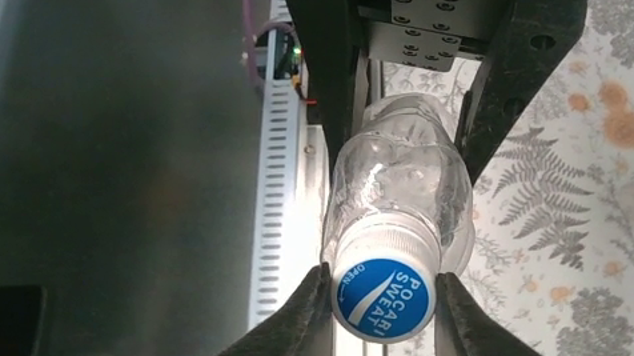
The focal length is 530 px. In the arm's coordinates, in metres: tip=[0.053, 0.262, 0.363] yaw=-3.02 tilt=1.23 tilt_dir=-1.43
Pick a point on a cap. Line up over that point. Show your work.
Cap: pixel (386, 255)
Where the gripper would land: (388, 281)
Offset right in the picture ≈ 0.000 m
Offset up in the picture ≈ 0.002 m
Picture right, in the arm's axes = (cos(yaw), sin(yaw)) = (cos(-3.02), sin(-3.02)) = (-0.993, -0.121)
Picture up, in the arm's axes = (-sin(yaw), cos(yaw)) = (0.121, -0.993)
Move = offset right * picture right + offset up * picture up = 0.000 * (-0.993, -0.121) + 0.002 * (0.121, -0.993) = (0.000, -0.002) m
Goal = tip + move = (0.053, 0.262) + (0.000, -0.002) = (0.053, 0.260) m
Length of the move = sqrt(0.000^2 + (-0.002)^2) = 0.002 m
Lined up to begin with (within 0.02 m)? 0.002 < 0.02, so yes
